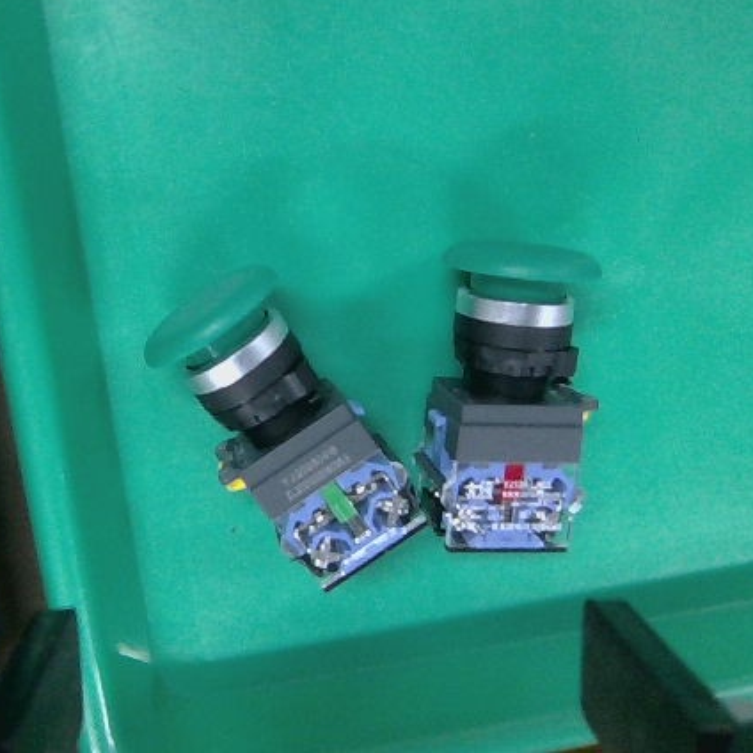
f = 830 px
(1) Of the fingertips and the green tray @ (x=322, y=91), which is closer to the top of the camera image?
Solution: the green tray @ (x=322, y=91)
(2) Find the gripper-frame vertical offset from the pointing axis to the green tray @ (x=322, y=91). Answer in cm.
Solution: 11.3 up
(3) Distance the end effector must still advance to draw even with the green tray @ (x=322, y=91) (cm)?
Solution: 7.2
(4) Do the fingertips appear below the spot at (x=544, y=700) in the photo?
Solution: no
